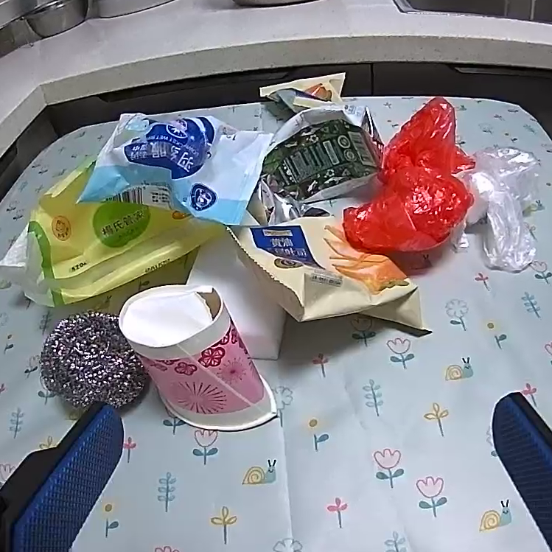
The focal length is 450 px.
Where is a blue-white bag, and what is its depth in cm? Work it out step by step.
Position in the image: (205, 166)
Endpoints: (169, 207), (183, 118)
Apparent span = sqrt((183 - 169)**2 + (207 - 118)**2) = 90 px
Actual span ~ 5.8 cm
Distance from the camera = focal length * actual span / apparent span = 450 * 5.8 / 90 = 29.0 cm
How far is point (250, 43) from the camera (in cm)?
55.0
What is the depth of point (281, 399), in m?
0.27
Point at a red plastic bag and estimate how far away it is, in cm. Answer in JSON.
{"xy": [418, 205], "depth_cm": 29.6}
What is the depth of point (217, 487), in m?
0.24
